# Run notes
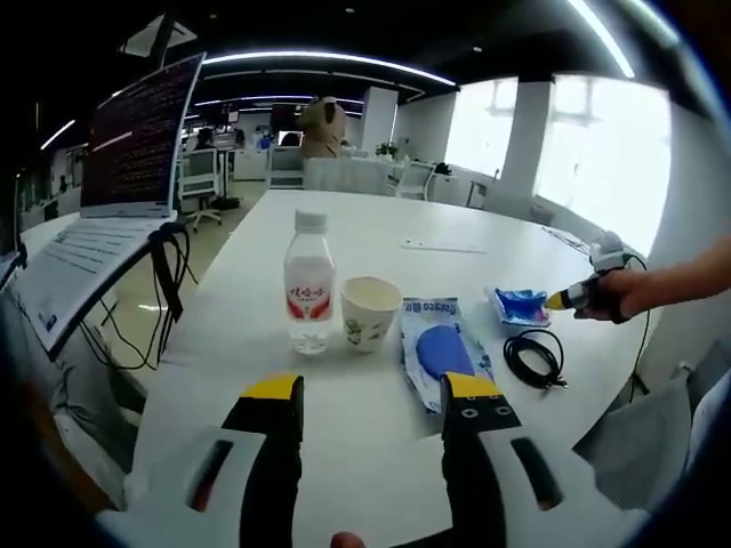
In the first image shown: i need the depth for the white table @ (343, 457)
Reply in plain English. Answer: Close to 178 millimeters.
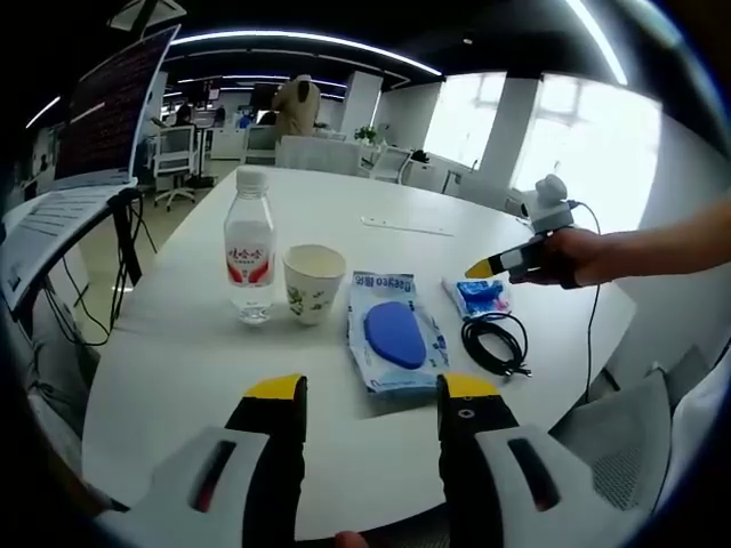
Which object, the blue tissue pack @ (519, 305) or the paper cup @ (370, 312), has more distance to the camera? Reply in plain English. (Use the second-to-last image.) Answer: The blue tissue pack is the more distant one.
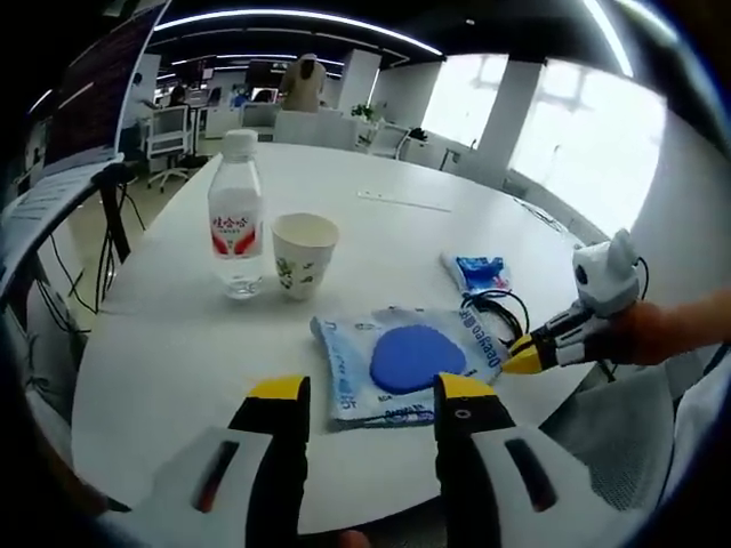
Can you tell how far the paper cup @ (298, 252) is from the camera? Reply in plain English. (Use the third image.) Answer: Its depth is about 224 millimeters.
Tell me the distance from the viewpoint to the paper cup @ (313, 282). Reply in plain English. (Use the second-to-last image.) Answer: That's 245 millimeters.
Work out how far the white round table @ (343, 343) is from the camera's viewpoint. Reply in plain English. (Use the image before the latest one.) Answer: It's roughly 278 millimeters from the lens.
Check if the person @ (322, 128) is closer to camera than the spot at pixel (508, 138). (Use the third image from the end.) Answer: yes
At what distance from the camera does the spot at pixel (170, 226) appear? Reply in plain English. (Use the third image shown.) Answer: It's about 304 millimeters away.
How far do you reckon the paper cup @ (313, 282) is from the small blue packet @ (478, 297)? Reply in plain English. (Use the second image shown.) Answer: I'd say 297 millimeters.
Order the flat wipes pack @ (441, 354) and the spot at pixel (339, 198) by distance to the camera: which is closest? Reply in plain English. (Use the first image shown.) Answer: the flat wipes pack @ (441, 354)
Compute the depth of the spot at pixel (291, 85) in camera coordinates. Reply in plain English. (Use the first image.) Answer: 4499 millimeters, roughly.
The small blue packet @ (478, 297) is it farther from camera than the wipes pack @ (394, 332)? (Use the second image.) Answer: yes
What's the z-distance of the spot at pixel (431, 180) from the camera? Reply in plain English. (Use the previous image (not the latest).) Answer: The spot at pixel (431, 180) sits about 3505 millimeters away.
